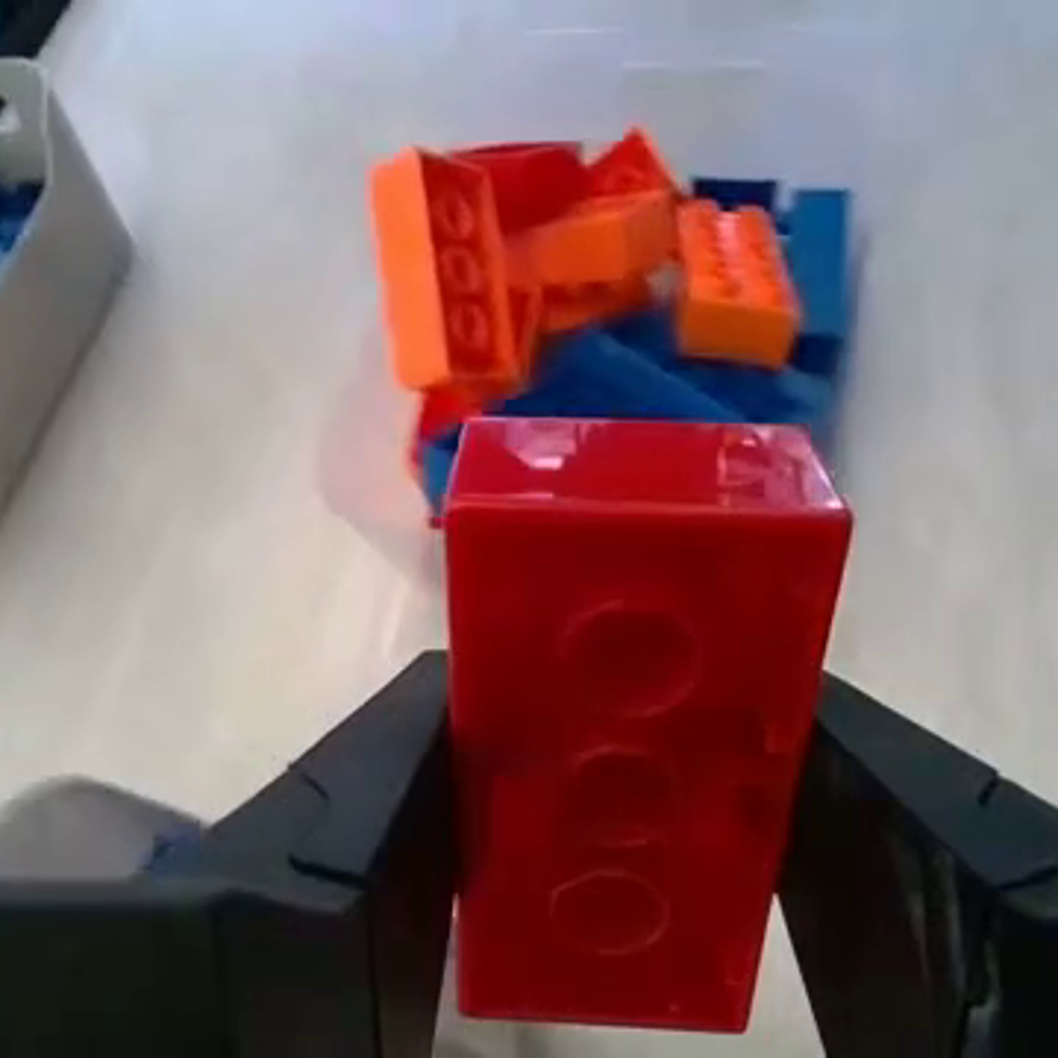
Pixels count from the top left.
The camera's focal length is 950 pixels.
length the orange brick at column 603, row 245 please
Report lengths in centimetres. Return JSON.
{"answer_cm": 5.1}
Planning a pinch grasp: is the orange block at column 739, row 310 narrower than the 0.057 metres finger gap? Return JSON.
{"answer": true}
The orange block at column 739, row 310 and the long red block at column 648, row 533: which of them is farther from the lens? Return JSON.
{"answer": "orange block"}
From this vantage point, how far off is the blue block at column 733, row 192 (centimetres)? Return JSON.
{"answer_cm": 34.2}
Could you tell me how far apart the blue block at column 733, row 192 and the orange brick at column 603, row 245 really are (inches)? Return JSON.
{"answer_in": 3.3}
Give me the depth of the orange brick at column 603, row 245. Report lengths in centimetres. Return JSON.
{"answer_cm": 28.9}
